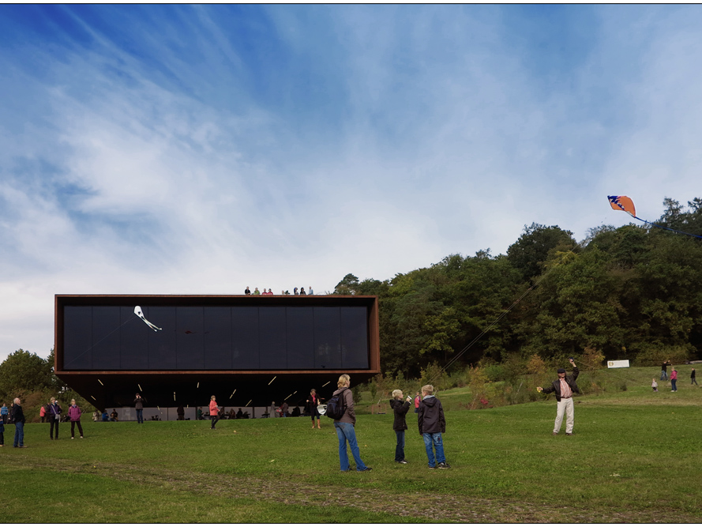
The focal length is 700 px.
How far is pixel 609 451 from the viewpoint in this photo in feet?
45.9

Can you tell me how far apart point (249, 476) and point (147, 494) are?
93.7 inches

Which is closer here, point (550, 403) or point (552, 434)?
point (552, 434)

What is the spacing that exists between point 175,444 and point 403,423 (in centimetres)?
857

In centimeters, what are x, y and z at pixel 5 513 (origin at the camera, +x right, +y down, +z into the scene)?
(-465, 336, 943)

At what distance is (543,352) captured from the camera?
2776 inches

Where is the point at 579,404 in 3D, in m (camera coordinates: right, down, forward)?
(9.49, 5.86, 28.83)

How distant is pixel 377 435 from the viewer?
755 inches

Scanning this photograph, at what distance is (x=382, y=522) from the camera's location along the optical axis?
8.32m

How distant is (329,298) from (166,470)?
2814 cm

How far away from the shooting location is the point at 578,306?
70.4 metres

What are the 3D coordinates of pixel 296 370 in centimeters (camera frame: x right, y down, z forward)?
(-323, 634, 4147)

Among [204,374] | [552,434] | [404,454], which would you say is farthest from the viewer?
[204,374]

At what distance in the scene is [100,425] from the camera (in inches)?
1128

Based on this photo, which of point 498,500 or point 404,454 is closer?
point 498,500

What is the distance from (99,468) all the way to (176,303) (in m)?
27.6

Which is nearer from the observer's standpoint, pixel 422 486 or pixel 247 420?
pixel 422 486

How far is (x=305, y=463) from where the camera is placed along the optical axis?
13898 millimetres

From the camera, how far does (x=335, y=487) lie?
1103cm

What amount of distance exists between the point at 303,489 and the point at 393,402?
125 inches

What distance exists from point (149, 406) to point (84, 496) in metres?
37.4

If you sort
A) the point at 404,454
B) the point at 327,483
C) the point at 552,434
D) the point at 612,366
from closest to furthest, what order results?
1. the point at 327,483
2. the point at 404,454
3. the point at 552,434
4. the point at 612,366

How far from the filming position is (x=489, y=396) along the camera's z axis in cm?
3975
